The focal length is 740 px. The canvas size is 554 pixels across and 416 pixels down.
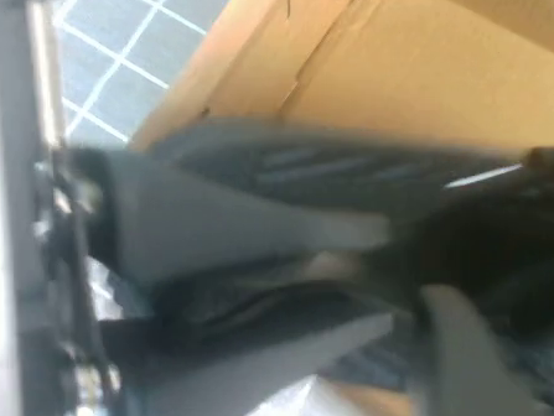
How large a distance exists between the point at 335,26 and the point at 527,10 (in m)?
0.10

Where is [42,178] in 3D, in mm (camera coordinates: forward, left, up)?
(126, 40, 5)

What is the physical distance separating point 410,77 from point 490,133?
2.06 inches

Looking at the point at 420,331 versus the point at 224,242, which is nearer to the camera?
the point at 420,331

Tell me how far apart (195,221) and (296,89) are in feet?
0.95

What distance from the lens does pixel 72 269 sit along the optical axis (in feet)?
0.41

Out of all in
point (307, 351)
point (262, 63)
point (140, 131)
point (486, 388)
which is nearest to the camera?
point (486, 388)

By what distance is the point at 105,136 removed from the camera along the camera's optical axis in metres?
0.43

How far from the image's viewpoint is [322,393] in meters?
0.38

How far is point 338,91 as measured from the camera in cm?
41.9

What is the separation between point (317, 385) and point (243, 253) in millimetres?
254

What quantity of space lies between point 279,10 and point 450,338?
26.8 cm

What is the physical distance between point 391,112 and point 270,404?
0.17 metres

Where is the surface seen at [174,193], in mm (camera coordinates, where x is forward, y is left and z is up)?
(134, 19, 3)

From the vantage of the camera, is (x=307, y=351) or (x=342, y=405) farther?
(x=342, y=405)

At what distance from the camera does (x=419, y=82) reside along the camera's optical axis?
416mm

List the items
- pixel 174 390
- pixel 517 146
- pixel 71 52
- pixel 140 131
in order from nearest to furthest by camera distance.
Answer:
pixel 174 390
pixel 140 131
pixel 517 146
pixel 71 52

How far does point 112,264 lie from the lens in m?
0.13

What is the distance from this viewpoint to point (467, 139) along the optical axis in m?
0.41

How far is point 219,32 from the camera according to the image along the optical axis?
1.041ft

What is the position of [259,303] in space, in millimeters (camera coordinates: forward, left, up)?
(155, 4, -20)

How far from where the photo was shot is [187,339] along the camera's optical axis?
0.14 metres

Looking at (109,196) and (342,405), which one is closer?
(109,196)
